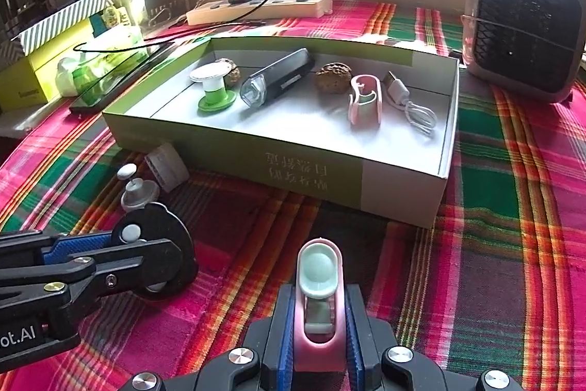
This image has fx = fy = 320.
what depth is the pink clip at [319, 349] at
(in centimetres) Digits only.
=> 9.9
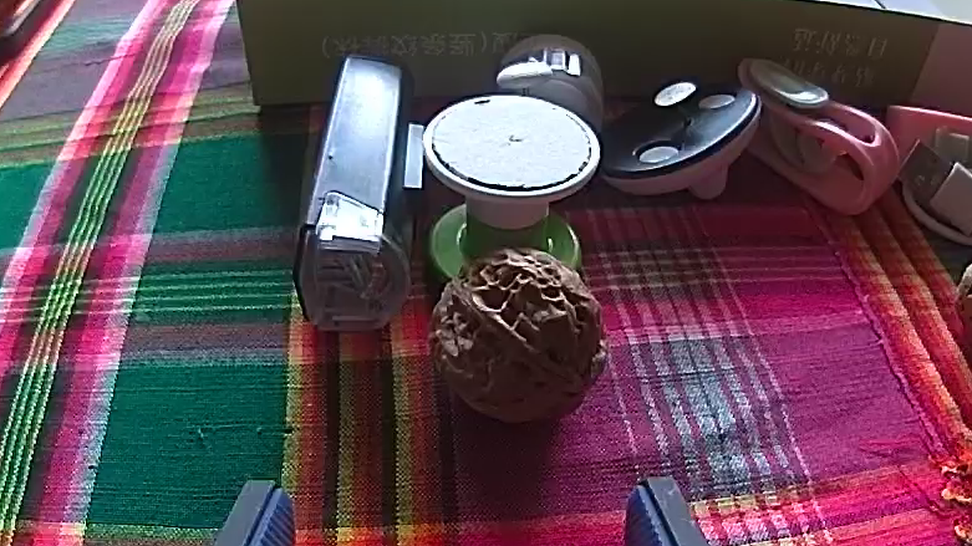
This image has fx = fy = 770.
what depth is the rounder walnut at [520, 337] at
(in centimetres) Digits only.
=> 12.3
